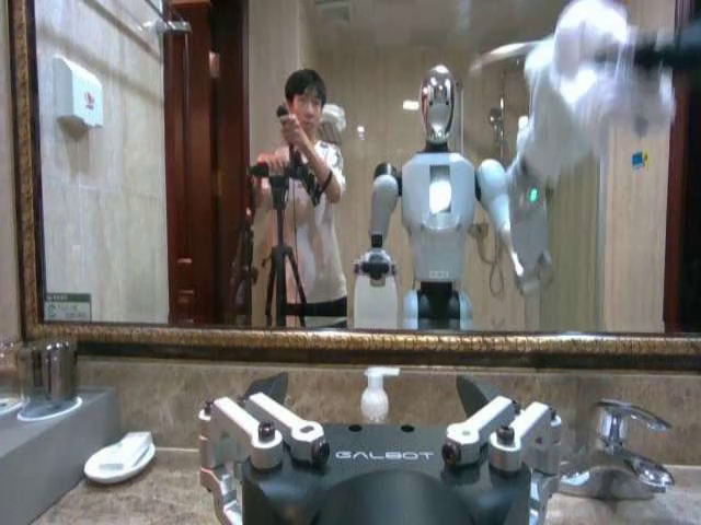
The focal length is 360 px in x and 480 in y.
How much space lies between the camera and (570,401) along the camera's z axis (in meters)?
0.518

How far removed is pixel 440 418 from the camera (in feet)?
1.749

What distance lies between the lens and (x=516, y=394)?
524 millimetres

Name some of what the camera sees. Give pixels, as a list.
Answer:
- towel (597, 67)
- mirror (130, 165)
